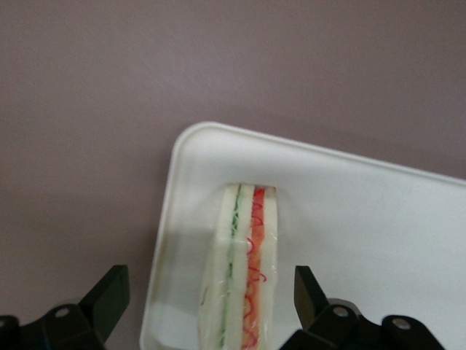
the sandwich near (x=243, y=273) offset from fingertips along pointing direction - 0.051 meters
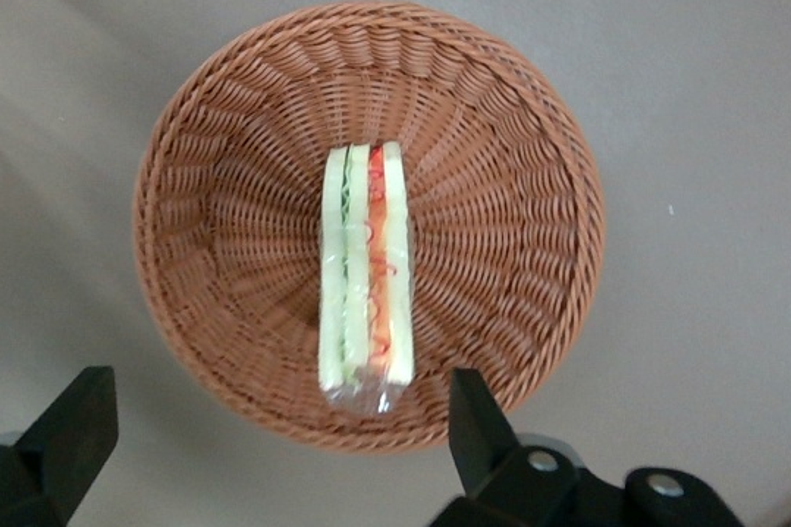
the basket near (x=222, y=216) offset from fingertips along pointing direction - 0.246 meters
